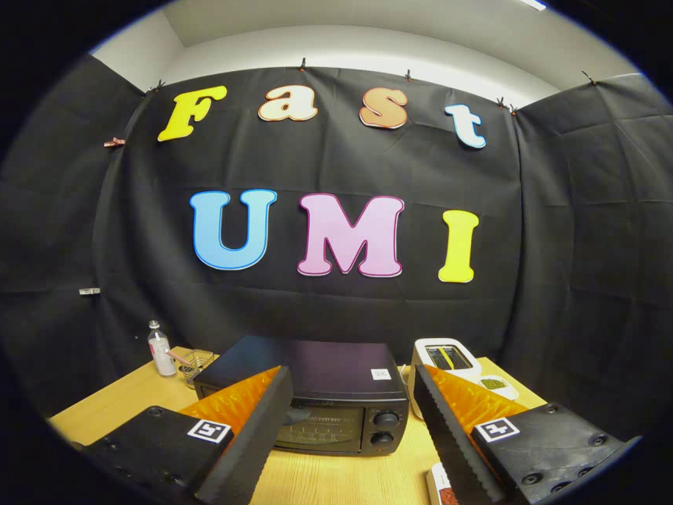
is the surface at column 484, row 253 closer than 2000 mm to the camera
Yes or no? Yes.
How far is the white toaster @ column 445, row 357 from where the picture was taken? 483 mm.
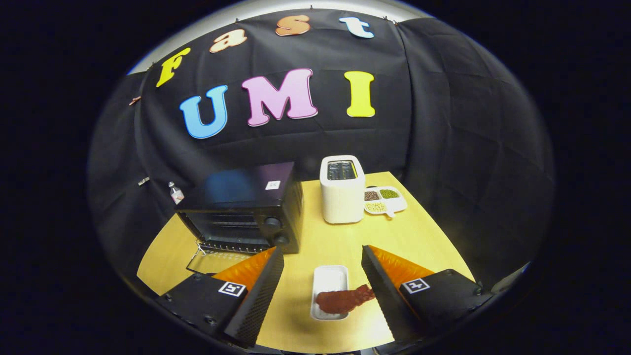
is the surface at column 448, row 172 closer than 300 mm to the camera
Yes or no? No.
How far is the surface at column 276, row 70 from where the picture was taken? 586 mm.
